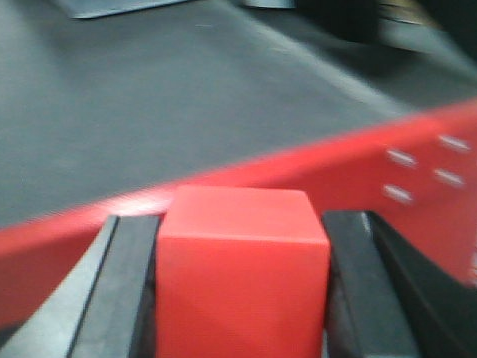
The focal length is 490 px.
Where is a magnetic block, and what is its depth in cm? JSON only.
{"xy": [244, 253], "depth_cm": 9.3}
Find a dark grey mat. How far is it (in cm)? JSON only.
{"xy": [116, 109], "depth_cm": 76.6}
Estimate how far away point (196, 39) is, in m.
1.024
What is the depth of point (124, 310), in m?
0.080
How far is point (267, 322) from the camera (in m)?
0.096
